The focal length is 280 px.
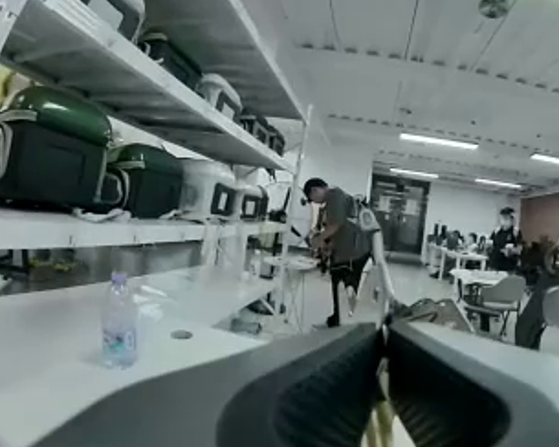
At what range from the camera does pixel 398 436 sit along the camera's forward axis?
0.399 meters

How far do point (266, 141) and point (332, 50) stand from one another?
160.3 cm

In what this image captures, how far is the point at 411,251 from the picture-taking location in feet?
13.671

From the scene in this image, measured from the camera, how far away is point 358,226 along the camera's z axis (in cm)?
216.0

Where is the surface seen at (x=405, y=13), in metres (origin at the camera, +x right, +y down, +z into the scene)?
(0.887, -1.672, 1.653)

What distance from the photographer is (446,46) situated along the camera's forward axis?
72.52 inches

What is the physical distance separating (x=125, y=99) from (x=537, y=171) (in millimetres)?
5238

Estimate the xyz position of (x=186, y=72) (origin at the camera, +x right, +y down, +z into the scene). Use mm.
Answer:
(-371, -537, 967)

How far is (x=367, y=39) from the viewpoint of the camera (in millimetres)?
2156

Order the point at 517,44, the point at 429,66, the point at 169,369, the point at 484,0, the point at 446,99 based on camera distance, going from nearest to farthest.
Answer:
the point at 169,369, the point at 484,0, the point at 517,44, the point at 429,66, the point at 446,99

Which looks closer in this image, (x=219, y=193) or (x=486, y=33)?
(x=219, y=193)

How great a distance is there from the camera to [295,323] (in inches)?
105.59

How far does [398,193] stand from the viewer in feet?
13.897

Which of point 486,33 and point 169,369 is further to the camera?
point 486,33

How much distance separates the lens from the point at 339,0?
69.41 inches

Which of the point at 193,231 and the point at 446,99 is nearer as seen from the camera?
the point at 193,231

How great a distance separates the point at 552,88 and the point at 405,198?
9.099 ft

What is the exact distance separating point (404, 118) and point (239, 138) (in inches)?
133.35

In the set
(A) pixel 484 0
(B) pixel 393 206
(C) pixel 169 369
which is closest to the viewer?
(C) pixel 169 369

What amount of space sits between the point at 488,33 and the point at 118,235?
2.650 metres

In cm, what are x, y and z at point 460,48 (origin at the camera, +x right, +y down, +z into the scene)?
(151.0, -157.4, 178.2)

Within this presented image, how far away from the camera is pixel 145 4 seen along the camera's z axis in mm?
954

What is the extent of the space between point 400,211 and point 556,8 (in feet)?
11.779
